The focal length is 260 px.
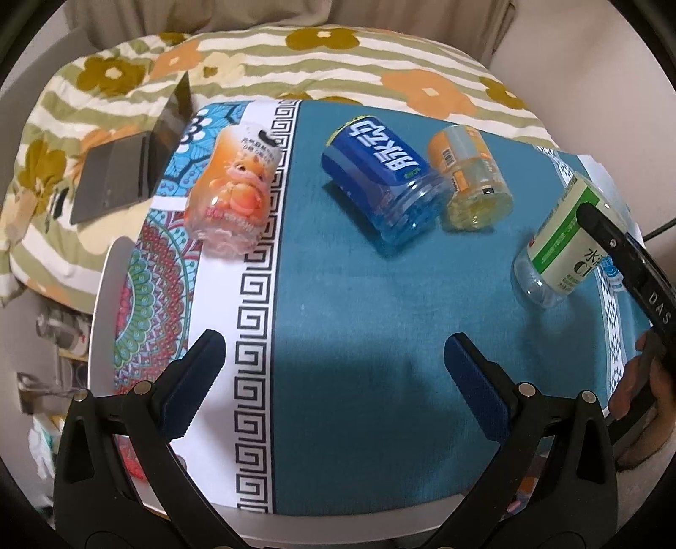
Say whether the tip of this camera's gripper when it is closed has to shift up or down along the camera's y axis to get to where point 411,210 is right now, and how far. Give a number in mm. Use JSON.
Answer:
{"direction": "up", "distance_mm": 66}

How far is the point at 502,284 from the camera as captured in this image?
20.0cm

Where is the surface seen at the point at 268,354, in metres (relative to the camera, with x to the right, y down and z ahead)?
(-0.046, 0.064, 0.164)

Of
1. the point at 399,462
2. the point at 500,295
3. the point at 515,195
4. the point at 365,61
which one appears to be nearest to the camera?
the point at 399,462

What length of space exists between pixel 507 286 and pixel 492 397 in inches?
6.71

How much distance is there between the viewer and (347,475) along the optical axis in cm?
13.3

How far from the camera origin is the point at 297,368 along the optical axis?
16.2cm

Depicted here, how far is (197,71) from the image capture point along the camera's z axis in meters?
0.600

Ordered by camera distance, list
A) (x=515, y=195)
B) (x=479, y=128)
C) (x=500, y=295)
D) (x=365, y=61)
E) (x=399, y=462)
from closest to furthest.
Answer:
(x=399, y=462) < (x=500, y=295) < (x=515, y=195) < (x=479, y=128) < (x=365, y=61)

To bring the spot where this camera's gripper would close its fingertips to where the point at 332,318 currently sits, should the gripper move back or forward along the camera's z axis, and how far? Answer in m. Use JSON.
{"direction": "forward", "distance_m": 0.047}

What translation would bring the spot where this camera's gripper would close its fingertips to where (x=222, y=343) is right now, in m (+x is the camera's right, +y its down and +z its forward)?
(-0.049, 0.002, -0.029)

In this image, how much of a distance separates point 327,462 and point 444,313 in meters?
0.140

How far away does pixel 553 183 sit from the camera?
0.882ft

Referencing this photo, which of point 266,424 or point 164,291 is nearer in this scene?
point 266,424

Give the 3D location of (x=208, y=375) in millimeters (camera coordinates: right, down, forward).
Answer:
(-50, 45, 86)

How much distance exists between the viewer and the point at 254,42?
0.659 m

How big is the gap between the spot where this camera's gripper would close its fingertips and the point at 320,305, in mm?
51

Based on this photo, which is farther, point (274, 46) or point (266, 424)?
point (274, 46)

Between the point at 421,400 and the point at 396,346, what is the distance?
0.147 ft

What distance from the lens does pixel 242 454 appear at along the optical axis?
5.20 inches

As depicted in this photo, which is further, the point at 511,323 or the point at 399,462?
the point at 511,323

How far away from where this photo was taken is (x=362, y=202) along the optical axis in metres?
0.177

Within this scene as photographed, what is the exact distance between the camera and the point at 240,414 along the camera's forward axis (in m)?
0.145

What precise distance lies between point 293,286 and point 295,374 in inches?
2.43

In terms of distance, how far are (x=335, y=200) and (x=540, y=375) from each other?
0.819ft

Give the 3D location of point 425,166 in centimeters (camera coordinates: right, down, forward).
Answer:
(5.9, -6.2, 15.8)

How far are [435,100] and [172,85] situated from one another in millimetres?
798
